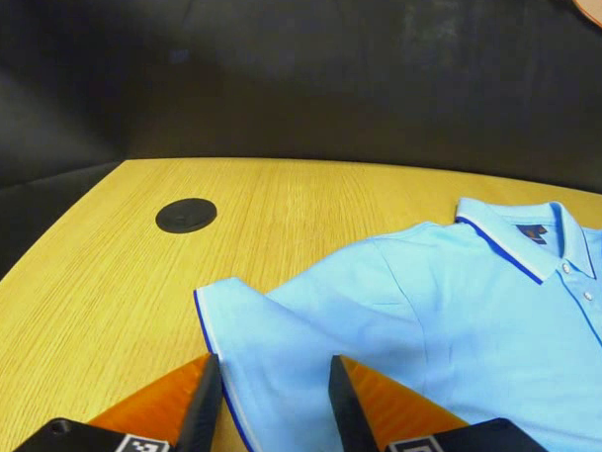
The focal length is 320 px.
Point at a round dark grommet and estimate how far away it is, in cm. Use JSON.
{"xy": [186, 215], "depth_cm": 27.0}
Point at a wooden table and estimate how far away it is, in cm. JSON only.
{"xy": [91, 291], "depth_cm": 19.1}
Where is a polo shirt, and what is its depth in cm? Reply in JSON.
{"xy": [486, 340], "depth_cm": 15.6}
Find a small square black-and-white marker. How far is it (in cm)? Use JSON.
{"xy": [140, 450], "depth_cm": 6.1}
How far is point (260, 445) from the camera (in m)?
0.106
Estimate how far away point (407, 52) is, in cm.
25.3
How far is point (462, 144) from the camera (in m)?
0.319
